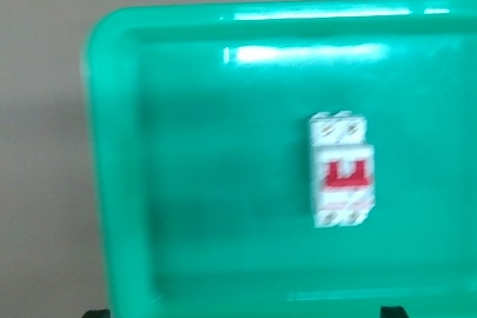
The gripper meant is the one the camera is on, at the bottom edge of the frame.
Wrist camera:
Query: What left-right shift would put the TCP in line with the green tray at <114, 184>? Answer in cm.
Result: Left: 11.2 cm.
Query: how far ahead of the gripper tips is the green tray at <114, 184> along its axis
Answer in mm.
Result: Around 191 mm.
